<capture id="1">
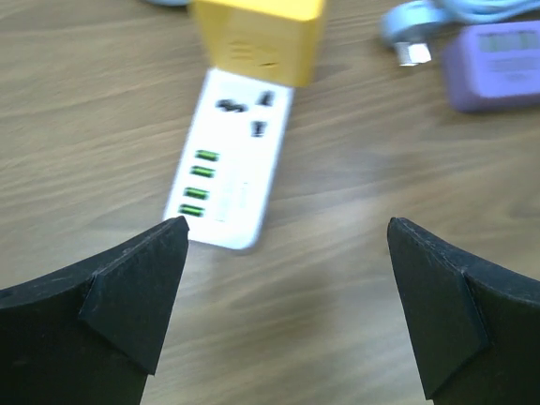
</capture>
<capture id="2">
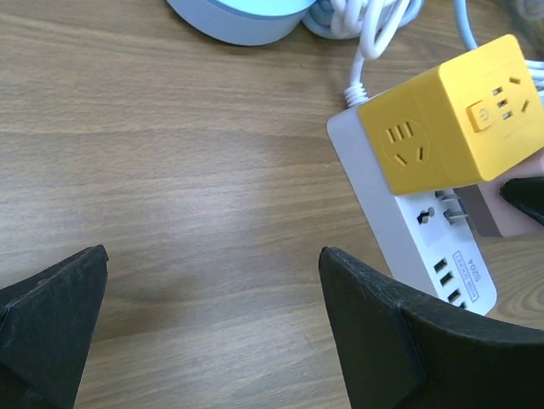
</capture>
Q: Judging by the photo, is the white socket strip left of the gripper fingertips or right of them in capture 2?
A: right
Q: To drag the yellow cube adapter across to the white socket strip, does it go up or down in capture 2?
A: down
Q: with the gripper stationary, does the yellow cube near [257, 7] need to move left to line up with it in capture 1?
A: no
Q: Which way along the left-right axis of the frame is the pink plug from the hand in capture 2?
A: right
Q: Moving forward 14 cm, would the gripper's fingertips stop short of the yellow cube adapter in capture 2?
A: no
